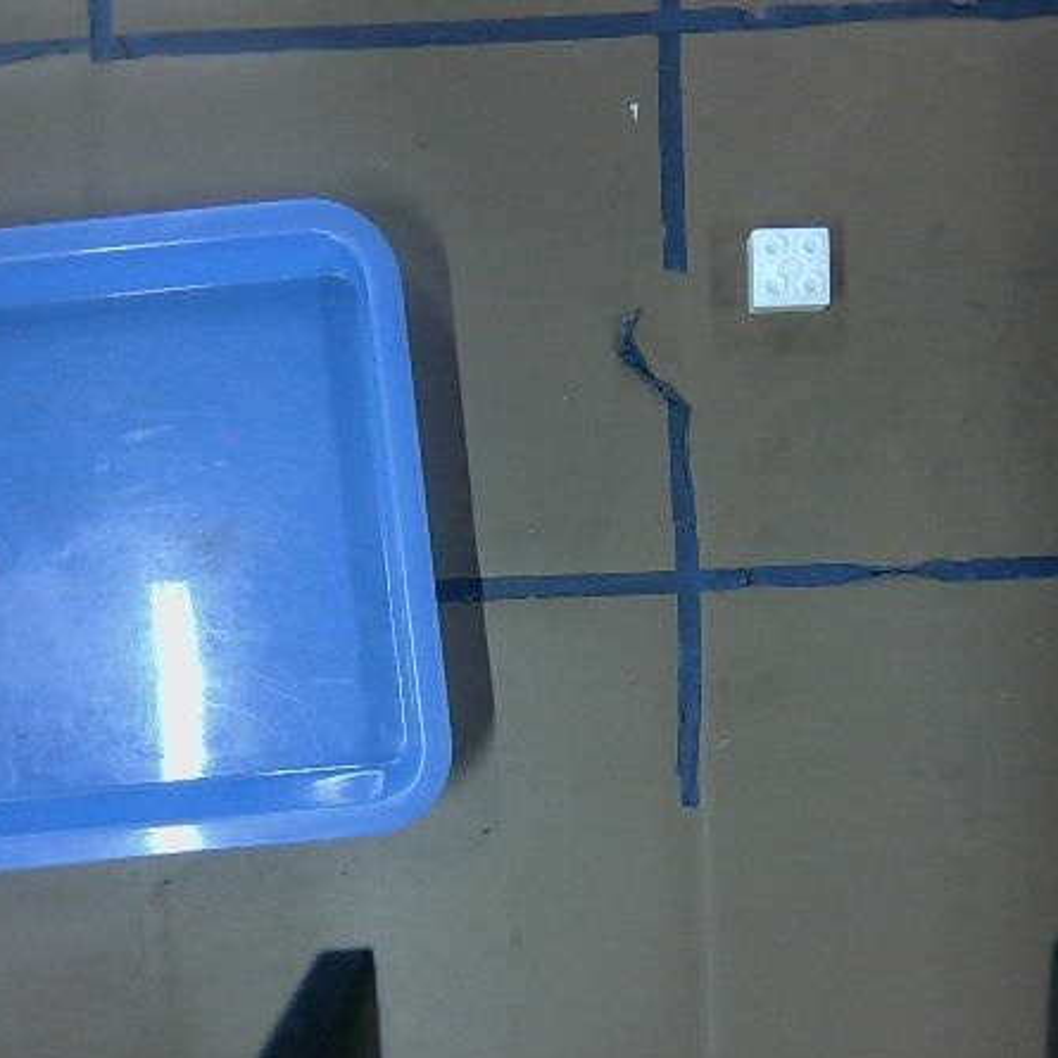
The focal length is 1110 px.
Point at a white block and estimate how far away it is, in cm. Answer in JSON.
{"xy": [788, 255], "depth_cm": 45.7}
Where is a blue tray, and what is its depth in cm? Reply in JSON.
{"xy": [148, 583], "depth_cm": 48.7}
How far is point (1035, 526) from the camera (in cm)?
48.4
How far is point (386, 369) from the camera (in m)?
0.45
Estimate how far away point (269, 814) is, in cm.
46.9
